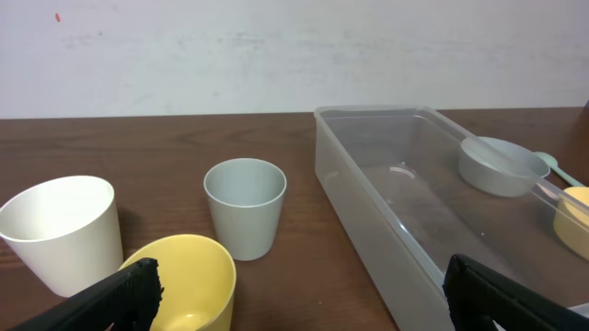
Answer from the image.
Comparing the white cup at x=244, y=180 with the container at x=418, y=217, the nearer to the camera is the white cup.
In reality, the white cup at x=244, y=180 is 0.066 meters wide.
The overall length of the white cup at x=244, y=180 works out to 0.102 meters.
